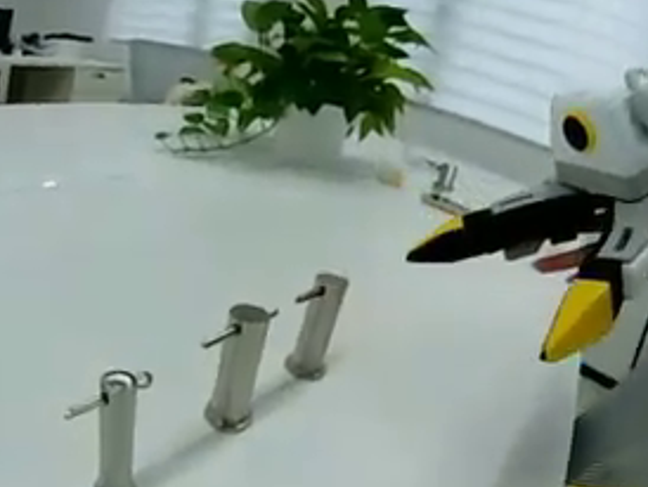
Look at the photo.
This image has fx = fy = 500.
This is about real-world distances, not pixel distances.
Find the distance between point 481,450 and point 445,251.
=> 4.9 inches
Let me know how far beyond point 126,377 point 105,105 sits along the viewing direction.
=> 39.7 inches
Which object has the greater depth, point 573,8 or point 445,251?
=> point 573,8
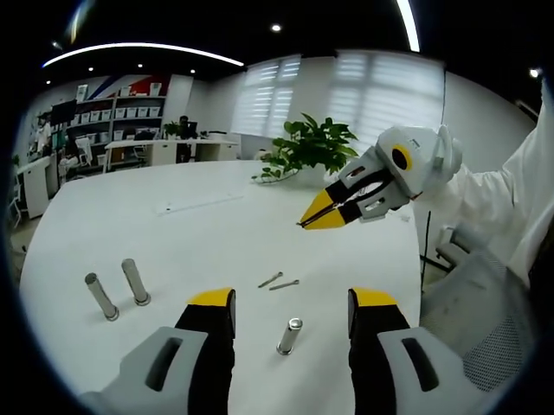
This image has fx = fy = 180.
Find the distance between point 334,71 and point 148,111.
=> 167.8 inches
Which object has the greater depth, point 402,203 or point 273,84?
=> point 273,84
